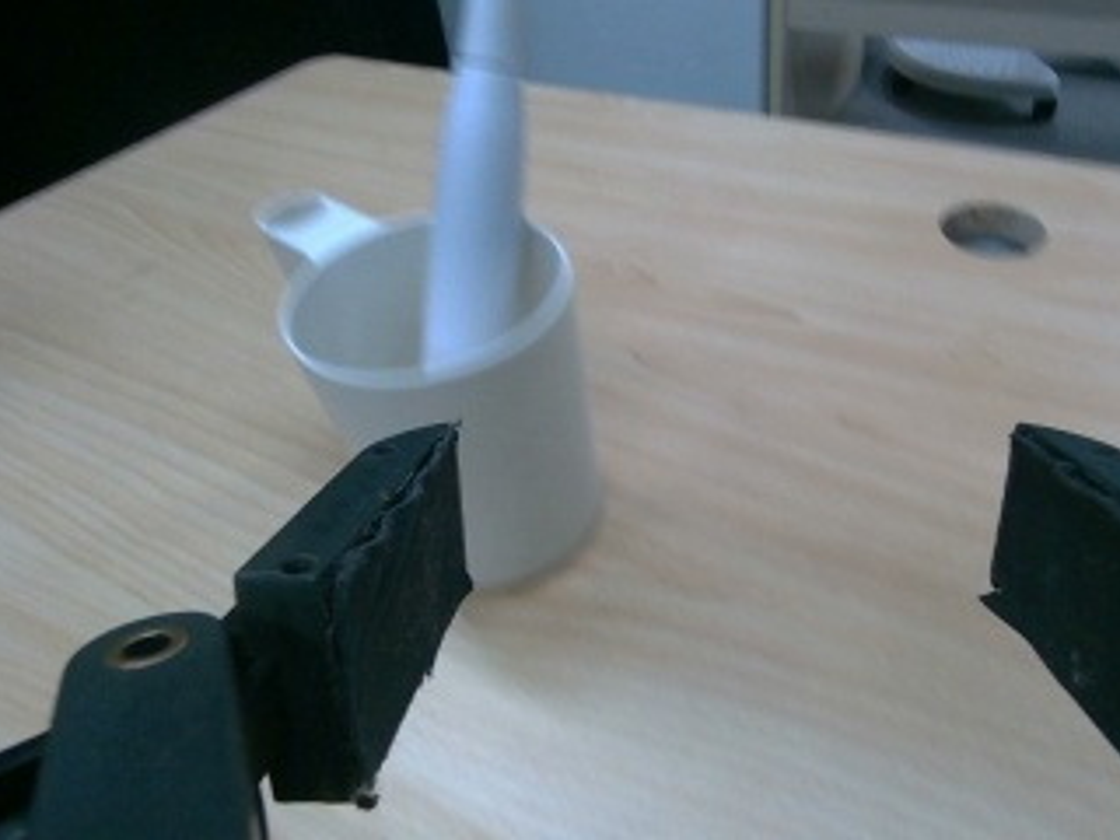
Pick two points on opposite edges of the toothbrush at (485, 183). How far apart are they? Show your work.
Real span ~ 2.3 cm
Opposite edges: (439, 179), (519, 186)
Span in pixels = sqrt((519 - 439)**2 + (186 - 179)**2) = 80 px
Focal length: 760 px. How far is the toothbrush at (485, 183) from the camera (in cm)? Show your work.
Distance from the camera = focal length * real span / span in pixels = 760 * 2.3 / 80 = 21.8 cm
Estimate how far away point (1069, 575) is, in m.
0.08
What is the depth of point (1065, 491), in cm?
8.2
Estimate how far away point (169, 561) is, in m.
0.27
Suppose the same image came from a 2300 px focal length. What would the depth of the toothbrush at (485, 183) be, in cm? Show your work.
Distance from the camera = focal length * real span / span in pixels = 2300 * 2.3 / 80 = 66.1 cm
